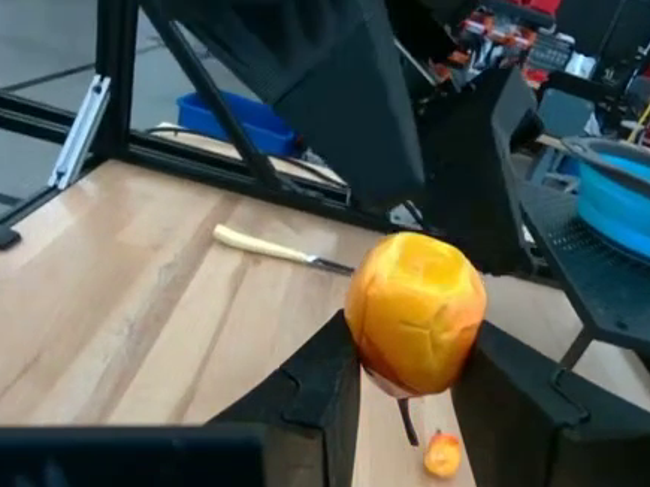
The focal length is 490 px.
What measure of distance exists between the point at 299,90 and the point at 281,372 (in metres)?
0.063

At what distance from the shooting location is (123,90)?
2.044ft

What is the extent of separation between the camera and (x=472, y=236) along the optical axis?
145mm

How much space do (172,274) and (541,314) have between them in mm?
452

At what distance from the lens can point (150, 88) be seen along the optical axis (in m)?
3.105

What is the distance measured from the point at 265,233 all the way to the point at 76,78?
3143 millimetres

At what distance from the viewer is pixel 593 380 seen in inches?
20.18

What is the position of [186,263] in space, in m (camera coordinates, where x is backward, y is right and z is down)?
(-0.507, -0.143, 0.021)

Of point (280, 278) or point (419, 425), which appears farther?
point (280, 278)

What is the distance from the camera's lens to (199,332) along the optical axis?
1.405ft

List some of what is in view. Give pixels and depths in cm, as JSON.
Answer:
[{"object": "small orange fruit", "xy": [414, 312], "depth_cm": 8.3}]

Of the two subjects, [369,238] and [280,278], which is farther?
[369,238]

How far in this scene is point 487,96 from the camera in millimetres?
161

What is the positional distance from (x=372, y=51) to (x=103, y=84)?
601 mm

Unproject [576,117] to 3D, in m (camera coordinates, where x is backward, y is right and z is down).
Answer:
(-2.108, 1.140, -0.574)

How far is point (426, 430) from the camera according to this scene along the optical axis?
395mm

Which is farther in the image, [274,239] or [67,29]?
[67,29]

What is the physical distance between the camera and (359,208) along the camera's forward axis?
0.684 meters
